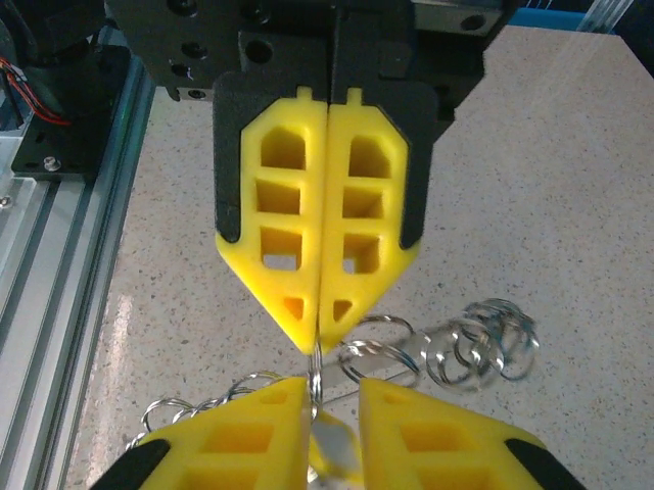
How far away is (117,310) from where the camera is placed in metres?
0.309

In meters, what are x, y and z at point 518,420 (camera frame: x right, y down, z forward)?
(0.146, 0.132, 0.306)

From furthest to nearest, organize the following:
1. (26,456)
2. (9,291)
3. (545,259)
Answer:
(545,259), (9,291), (26,456)

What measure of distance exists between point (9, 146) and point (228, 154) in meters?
0.411

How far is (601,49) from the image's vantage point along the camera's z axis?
628 mm

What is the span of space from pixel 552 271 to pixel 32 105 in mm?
519

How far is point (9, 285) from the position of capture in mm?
309

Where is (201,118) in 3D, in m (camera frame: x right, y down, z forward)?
(-0.137, -0.141, 0.431)

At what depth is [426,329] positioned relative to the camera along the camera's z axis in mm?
336

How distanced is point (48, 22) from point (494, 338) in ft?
1.439

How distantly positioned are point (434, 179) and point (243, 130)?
368mm

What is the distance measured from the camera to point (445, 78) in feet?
0.394

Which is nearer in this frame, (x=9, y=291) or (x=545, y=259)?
(x=9, y=291)

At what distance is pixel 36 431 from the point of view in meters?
0.260

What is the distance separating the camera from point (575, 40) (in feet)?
2.080

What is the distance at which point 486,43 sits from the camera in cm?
11.5

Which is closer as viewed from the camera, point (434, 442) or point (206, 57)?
point (434, 442)
